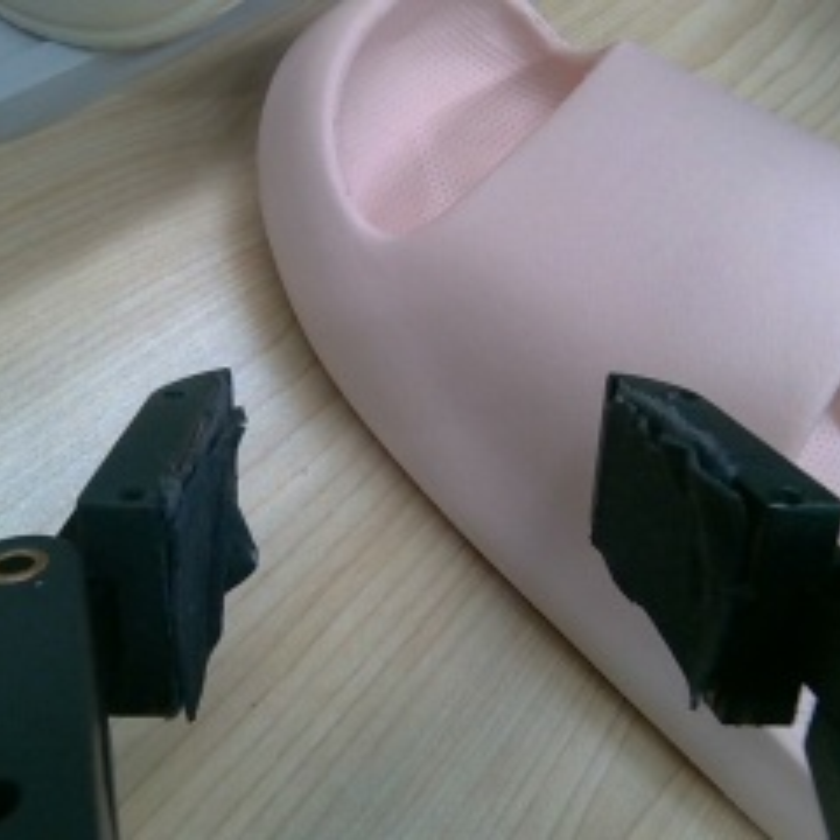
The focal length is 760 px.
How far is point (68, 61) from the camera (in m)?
0.17
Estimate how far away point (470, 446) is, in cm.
15.6
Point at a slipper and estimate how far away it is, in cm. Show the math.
Location: (551, 222)
Endpoints: (494, 565), (723, 96)
Size in pixels = sqrt((723 - 494)^2 + (565 - 96)^2) = 522 px
Physical size: about 10.8 cm
Distance = focal length * physical size / size in pixels = 760 * 10.8 / 522 = 15.7 cm
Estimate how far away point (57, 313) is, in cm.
16.5
